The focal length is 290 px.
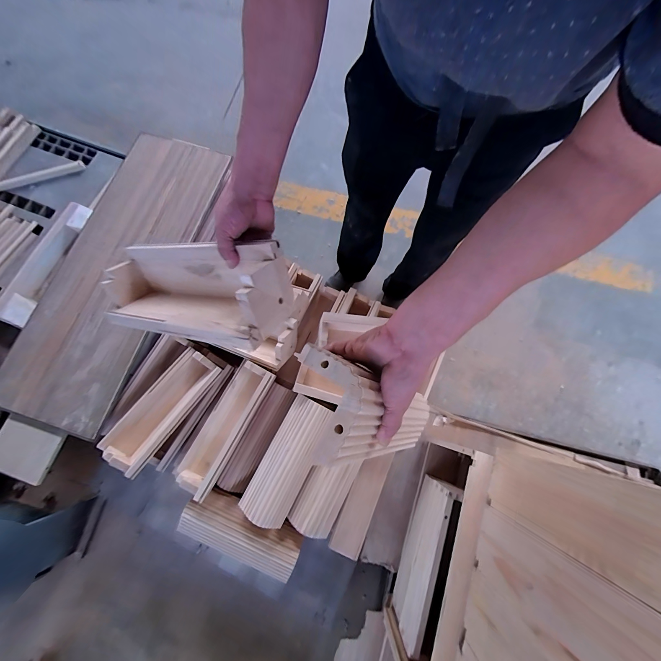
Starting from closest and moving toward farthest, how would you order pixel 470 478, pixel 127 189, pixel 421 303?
pixel 421 303, pixel 470 478, pixel 127 189

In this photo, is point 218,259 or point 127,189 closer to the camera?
point 218,259

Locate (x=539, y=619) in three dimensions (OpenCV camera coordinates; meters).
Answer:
(0.291, 0.403, 0.411)

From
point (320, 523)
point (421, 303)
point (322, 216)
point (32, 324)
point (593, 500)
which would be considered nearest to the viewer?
point (421, 303)

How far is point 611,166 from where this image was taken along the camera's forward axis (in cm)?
23.0

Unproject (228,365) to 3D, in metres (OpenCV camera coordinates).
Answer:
(-0.330, 0.115, 0.954)

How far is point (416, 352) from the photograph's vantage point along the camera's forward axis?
302mm

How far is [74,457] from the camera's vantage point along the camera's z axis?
1.050m

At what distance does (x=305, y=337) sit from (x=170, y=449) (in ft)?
1.752

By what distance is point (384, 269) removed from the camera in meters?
1.247

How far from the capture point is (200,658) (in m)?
0.921

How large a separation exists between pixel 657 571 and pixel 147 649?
128.7 centimetres

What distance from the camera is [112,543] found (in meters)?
0.977

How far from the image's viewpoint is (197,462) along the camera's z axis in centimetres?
83.2

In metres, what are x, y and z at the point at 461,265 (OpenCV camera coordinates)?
(0.128, -0.064, 0.288)

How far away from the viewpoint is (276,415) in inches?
36.29

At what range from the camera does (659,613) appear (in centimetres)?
29.0

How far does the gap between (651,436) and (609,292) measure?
56.1 cm

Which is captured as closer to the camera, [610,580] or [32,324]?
[610,580]

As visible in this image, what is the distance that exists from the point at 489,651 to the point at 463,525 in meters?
0.176

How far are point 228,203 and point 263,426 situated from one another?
26.11 inches

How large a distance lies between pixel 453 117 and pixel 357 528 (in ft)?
3.211

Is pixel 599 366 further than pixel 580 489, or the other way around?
pixel 599 366
